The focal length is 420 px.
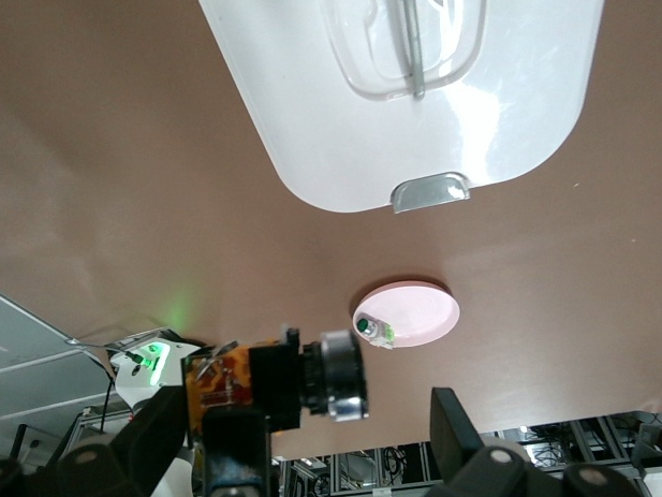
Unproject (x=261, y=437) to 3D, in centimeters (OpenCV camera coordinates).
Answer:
(-2.4, 6.5, 14.3)

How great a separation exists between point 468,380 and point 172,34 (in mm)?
871

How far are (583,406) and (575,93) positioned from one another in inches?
40.78

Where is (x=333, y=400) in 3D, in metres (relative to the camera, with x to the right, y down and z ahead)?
(0.001, 0.056, 0.151)

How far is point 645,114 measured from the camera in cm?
46.7

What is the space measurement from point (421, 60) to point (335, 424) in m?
1.04

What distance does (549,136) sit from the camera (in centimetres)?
31.7

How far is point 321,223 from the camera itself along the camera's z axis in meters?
0.58

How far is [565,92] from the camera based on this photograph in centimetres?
29.1

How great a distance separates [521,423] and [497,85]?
3.649 ft

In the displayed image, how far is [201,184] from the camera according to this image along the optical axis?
53.4cm

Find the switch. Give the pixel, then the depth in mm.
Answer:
(304, 378), 154 mm

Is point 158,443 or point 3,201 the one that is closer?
point 158,443

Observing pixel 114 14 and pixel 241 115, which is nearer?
pixel 114 14

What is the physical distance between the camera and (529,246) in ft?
2.04

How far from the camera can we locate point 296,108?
0.30 meters

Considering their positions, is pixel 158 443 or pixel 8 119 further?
pixel 8 119

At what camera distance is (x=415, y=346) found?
82.8cm
